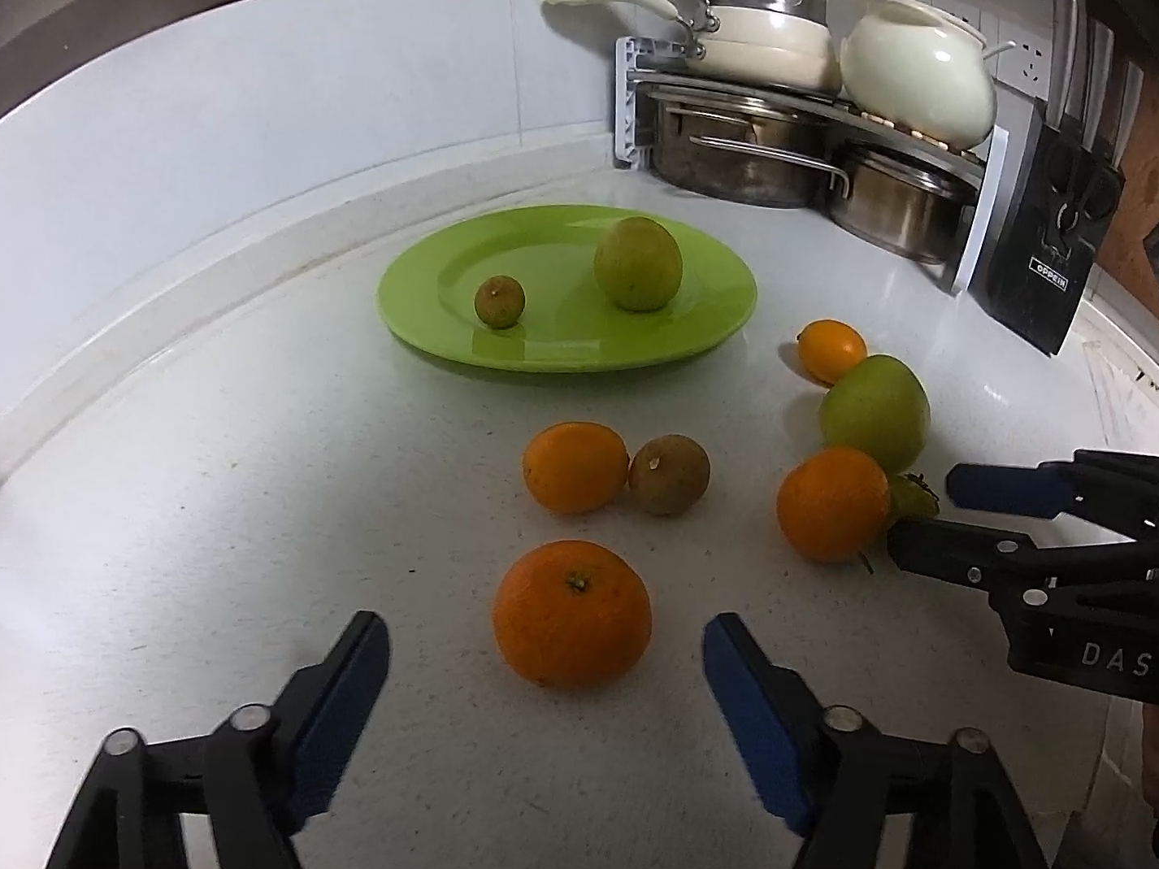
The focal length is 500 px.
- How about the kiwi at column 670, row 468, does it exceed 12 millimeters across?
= Yes.
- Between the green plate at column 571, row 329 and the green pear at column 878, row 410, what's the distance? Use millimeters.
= 155
